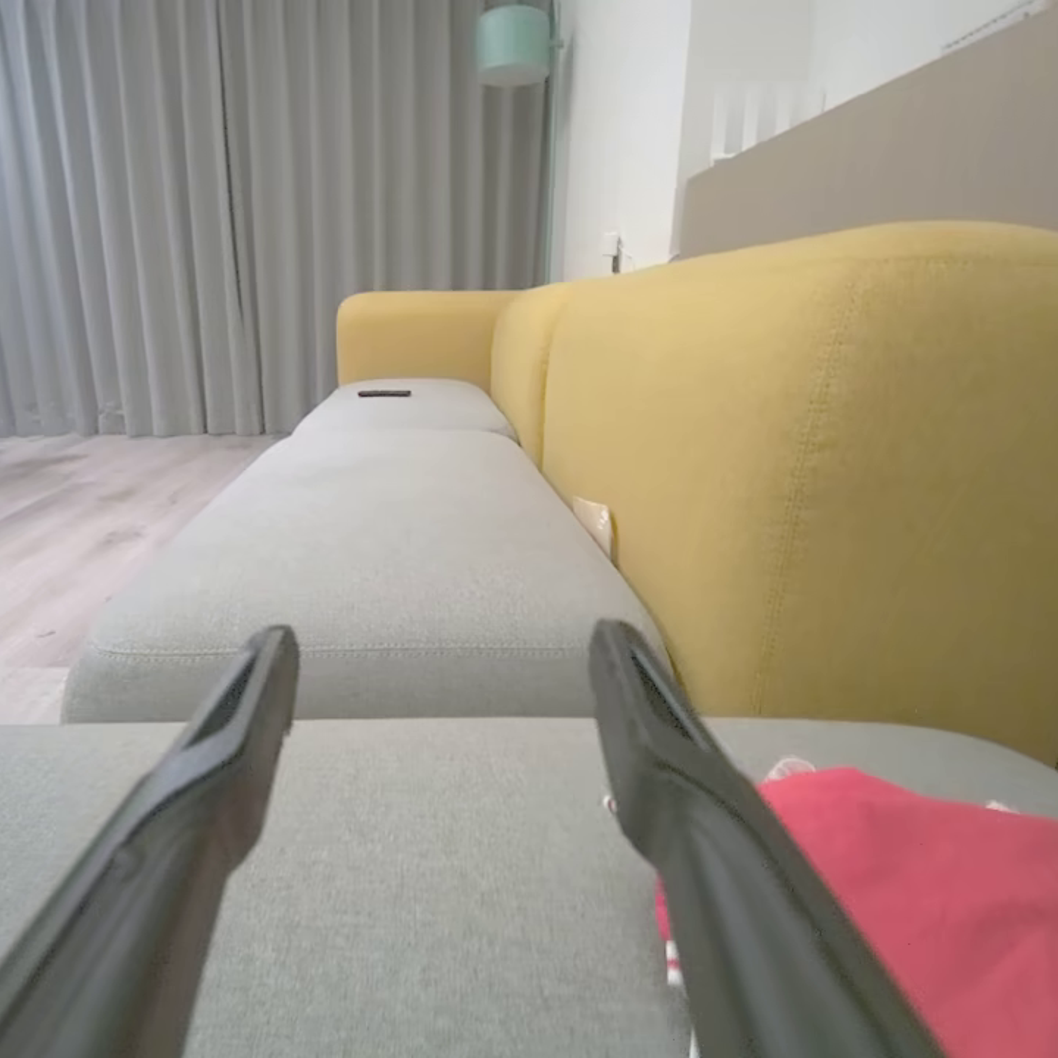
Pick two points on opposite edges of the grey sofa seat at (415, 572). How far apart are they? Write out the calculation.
Physical size ≈ 49.9 cm
Endpoints: (136, 576), (614, 570)
Apparent size = √((614 − 136)² + (576 − 570)²) = 478 px
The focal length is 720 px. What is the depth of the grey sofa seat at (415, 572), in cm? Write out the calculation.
Distance from the camera = focal length × physical size / apparent size = 720 × 49.9 / 478 = 75.2 cm
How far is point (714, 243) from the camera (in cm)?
146.2
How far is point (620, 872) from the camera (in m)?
0.310
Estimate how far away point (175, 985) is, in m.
0.066
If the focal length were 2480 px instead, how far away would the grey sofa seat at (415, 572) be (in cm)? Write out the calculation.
Distance from the camera = focal length × physical size / apparent size = 2480 × 49.9 / 478 = 258.9 cm
